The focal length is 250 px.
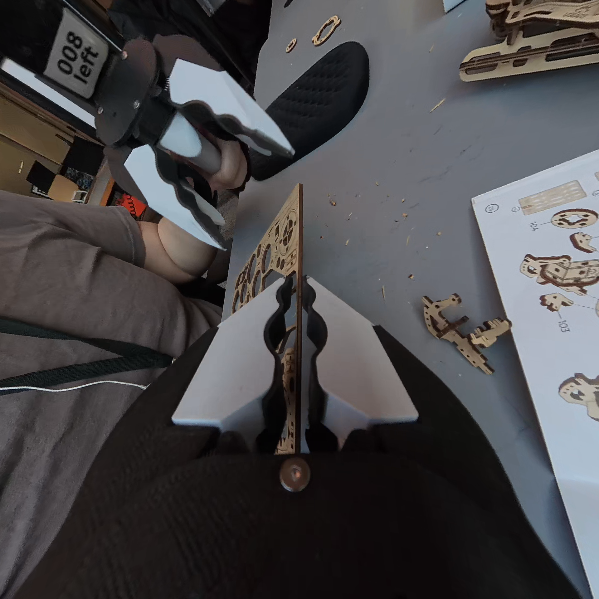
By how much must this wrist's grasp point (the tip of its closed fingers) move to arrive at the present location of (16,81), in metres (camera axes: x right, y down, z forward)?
(-0.570, -0.426, 0.354)

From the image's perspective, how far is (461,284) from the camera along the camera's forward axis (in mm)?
154

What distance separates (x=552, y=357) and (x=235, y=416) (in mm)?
133

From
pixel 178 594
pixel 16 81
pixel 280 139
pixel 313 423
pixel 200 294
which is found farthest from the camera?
pixel 16 81

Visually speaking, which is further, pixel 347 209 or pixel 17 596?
pixel 347 209

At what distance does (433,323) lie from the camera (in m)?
0.15

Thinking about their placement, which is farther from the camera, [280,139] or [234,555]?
[280,139]

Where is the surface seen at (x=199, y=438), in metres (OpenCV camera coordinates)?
(-0.024, 0.033, 0.060)

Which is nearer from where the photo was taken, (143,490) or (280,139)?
(143,490)

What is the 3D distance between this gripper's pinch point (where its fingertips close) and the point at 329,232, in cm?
10.4

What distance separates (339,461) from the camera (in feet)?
0.17

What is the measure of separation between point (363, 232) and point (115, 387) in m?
0.27

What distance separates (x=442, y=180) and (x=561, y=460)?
171mm

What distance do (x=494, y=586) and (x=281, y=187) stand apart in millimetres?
338

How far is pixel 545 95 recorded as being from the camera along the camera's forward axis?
0.510 feet

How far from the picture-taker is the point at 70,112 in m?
0.57

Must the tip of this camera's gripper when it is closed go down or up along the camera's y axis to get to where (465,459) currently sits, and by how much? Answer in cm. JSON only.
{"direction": "down", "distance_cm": 4.9}

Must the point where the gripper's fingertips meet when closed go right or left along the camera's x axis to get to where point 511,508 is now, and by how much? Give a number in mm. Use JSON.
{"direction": "right", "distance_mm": 43}

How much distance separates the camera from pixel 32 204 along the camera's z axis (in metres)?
0.28

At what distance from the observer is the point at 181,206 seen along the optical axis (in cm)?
15.3

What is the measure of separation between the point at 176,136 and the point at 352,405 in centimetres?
21.4

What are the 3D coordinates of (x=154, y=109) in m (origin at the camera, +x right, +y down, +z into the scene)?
(-0.099, -0.129, 0.171)

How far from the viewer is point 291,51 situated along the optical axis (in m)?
0.42

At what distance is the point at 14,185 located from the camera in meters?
3.18

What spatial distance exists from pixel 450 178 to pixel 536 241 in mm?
75

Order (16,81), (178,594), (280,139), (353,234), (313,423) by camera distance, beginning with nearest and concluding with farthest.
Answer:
1. (178,594)
2. (280,139)
3. (313,423)
4. (353,234)
5. (16,81)

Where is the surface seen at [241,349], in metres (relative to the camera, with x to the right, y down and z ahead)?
(-0.020, 0.017, 0.085)
